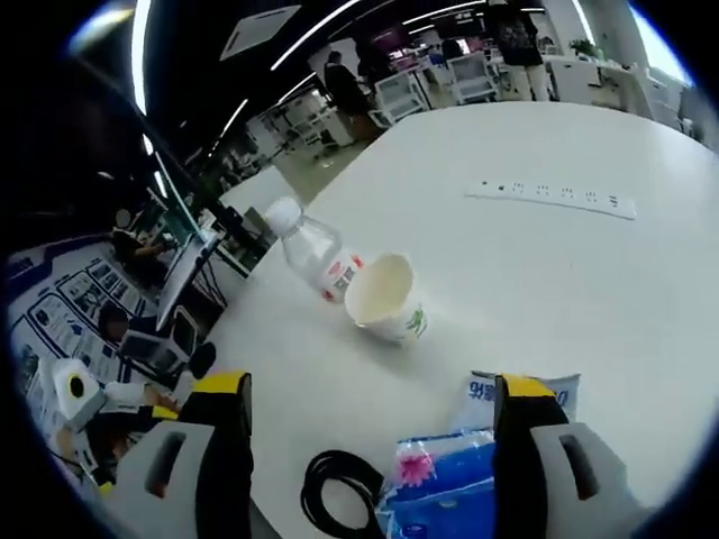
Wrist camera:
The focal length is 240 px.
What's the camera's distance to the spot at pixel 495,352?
19.7 cm
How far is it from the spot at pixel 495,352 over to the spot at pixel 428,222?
22.7 cm
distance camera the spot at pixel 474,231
30.3 cm
